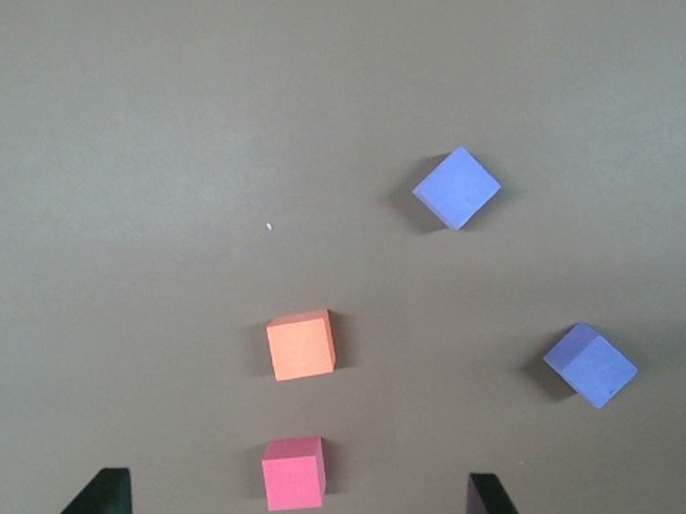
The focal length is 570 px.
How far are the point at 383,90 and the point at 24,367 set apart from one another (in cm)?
53.4

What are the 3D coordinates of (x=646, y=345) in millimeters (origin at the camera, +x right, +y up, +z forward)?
(349, -102, 652)

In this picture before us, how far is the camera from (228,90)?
2.116 ft

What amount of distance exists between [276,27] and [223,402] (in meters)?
0.433

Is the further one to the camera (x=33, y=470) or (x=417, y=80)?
(x=33, y=470)

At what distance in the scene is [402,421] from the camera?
0.664 meters

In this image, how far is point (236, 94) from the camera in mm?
645

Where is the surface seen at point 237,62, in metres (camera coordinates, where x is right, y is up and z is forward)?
(-0.117, 0.215, 0.643)

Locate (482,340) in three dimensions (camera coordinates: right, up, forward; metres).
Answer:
(0.160, -0.097, 0.656)

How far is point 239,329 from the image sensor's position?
66.2cm

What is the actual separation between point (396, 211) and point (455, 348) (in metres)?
0.172

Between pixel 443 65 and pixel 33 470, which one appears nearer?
pixel 443 65

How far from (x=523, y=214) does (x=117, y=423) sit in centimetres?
53.7

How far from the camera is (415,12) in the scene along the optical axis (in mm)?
634

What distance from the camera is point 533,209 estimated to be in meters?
0.645

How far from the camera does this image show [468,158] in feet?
1.913

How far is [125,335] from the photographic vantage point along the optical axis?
666mm

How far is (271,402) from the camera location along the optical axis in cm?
66.7

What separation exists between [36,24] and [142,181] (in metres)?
0.211

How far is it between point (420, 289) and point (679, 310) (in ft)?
0.973
